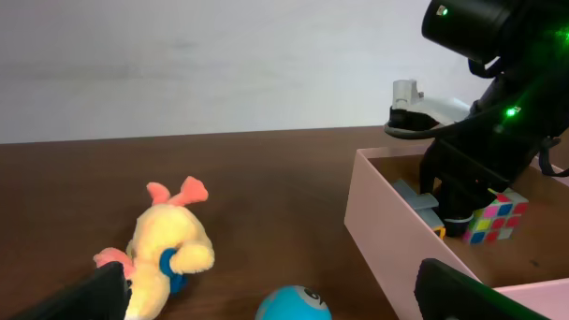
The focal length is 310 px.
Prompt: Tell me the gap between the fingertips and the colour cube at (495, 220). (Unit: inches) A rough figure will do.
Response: 14 inches

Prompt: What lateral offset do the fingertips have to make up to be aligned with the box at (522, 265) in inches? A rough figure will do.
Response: 11 inches to the right

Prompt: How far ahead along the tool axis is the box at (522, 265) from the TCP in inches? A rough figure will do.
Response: 7 inches

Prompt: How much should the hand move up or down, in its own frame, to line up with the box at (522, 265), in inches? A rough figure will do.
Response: 6 inches down

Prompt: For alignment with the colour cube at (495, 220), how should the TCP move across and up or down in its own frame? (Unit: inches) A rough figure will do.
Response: 10 inches to the right and 5 inches down

